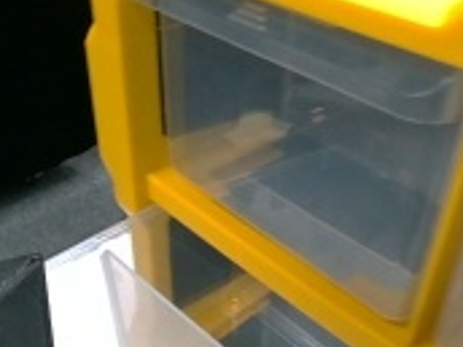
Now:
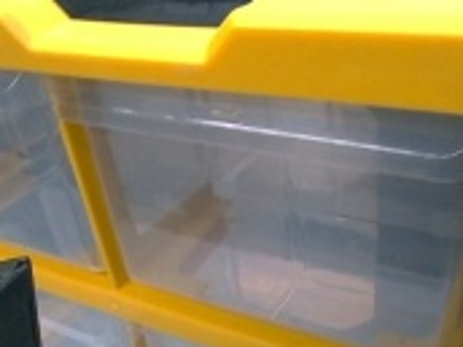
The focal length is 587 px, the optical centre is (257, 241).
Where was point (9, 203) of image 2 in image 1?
out of view
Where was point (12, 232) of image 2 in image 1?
out of view
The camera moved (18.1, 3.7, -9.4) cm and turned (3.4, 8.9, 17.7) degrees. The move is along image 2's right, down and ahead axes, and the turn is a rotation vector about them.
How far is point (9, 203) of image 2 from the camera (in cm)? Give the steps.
Match in image 1: out of view, so can't triangulate
Depth by eye: about 21.9 cm
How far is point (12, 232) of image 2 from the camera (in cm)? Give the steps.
Match in image 1: out of view, so can't triangulate
Depth by eye: about 23.0 cm
